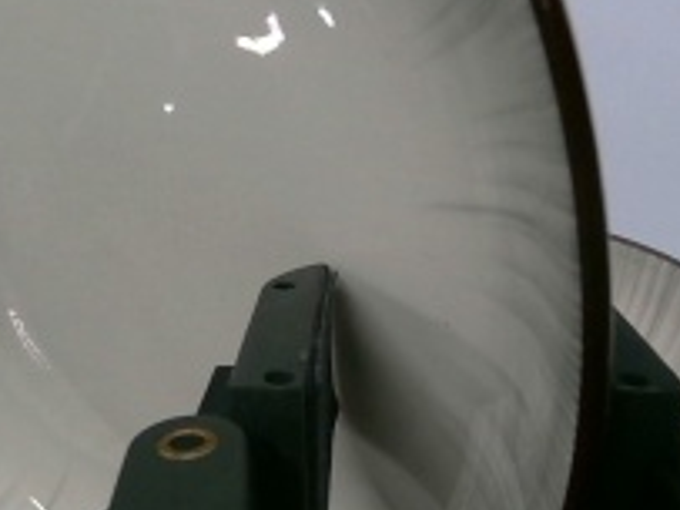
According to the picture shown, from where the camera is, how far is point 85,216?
14.6 centimetres

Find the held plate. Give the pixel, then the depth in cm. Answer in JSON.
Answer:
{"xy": [155, 149], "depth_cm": 13.4}

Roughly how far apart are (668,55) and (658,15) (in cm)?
3.8

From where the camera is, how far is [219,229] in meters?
0.132

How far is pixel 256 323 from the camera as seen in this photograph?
0.088 metres

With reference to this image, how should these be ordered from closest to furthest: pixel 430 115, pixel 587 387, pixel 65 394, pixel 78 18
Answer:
pixel 587 387
pixel 430 115
pixel 78 18
pixel 65 394

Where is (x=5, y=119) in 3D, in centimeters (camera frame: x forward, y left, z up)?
(14.7, 6.6, 2.7)

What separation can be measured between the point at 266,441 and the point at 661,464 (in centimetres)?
3.9

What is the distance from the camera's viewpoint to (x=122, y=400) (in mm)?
155

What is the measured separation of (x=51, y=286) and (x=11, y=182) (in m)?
0.023

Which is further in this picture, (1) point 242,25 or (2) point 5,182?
(2) point 5,182

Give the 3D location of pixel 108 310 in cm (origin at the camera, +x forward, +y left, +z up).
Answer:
(14.5, 4.6, -1.1)

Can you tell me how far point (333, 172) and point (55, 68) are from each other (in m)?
0.060

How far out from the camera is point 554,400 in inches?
2.75

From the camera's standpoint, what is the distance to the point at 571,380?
0.217 ft

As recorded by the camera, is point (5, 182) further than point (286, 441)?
Yes

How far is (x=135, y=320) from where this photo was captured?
142 millimetres

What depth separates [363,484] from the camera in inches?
4.14
